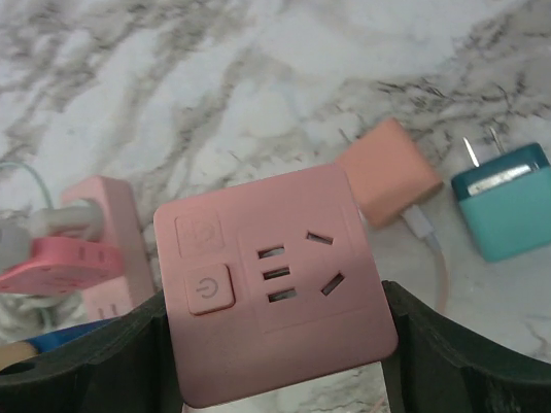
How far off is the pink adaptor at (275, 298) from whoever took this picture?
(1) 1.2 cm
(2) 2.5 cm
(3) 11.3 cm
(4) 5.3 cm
3
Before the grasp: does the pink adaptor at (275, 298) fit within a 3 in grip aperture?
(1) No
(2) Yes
2
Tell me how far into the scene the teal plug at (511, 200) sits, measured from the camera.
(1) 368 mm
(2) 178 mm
2
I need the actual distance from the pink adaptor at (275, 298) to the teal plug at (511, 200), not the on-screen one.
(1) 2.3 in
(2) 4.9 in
2
